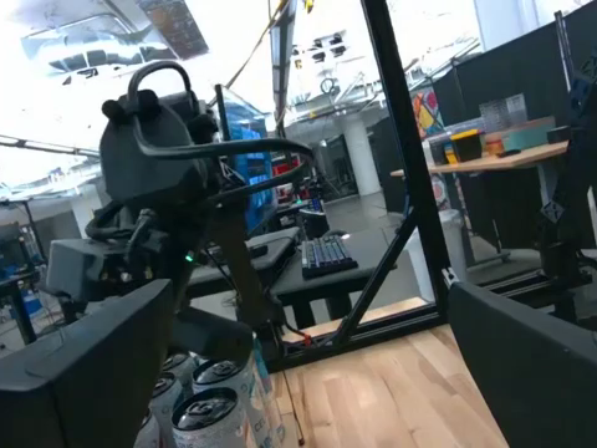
Q: Please report the distance between the lens and the spot at (199,186). I need it in metres.
A: About 0.27 m
Q: Which is closest to the camera between the spot at (279,298) and the spot at (467,85)?
A: The spot at (279,298)
Q: Give the depth of the spot at (443,98) relative to the camera. I need it in metres.
A: About 4.06 m
Q: Of the spot at (177,189) and the spot at (365,108), which has the smaller depth?
A: The spot at (177,189)
Q: What's the depth to the spot at (343,70) in metres?
A: About 5.06 m
Q: Measure the straight-line distance from the spot at (365,108) to the spot at (443,98). I need it in metres.
A: About 1.26 m
